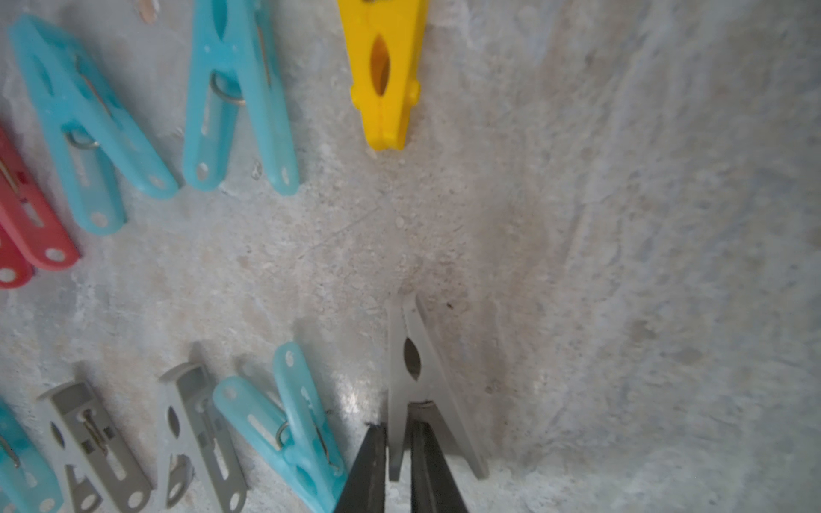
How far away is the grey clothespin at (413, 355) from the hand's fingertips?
Straight-line range from the fingertips to the grey clothespin at (413, 355): 0.029 metres.

